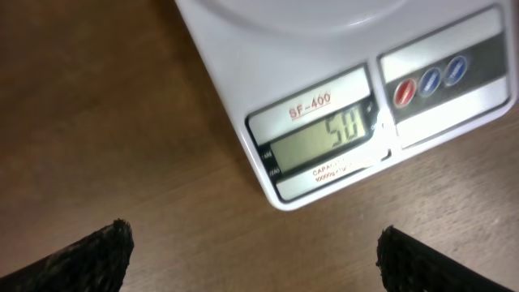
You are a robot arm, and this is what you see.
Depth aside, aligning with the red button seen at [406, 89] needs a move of 8.0 centimetres right and 3.8 centimetres up.
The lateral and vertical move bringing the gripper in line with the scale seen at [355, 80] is 5.0 centimetres right and 4.3 centimetres up.
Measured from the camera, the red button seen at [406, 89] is 14.1 centimetres away.
